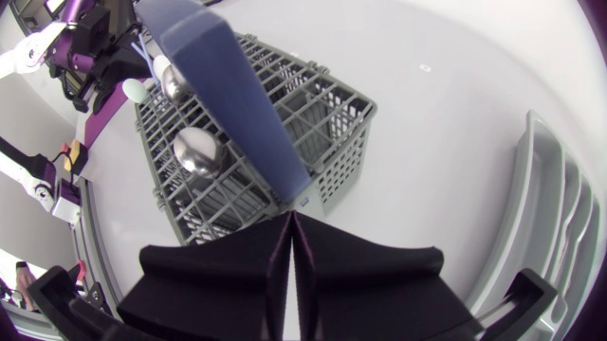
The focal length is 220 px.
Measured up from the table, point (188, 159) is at 15.0 cm.
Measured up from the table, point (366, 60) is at 0.0 cm.
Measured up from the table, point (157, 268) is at 18.4 cm.
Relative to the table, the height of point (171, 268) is 18.3 cm.
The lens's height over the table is 22.2 cm.
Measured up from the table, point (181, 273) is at 18.2 cm.
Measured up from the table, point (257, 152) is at 16.5 cm.
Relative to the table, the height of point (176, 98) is 13.3 cm.
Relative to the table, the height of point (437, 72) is 0.0 cm.
